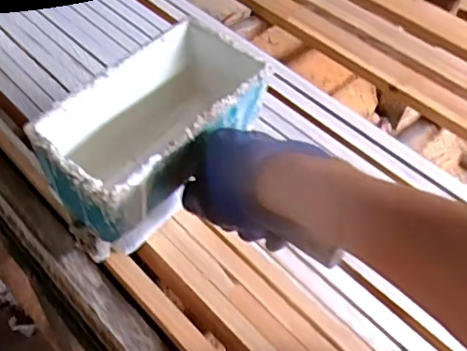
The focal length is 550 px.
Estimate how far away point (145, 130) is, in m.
0.416
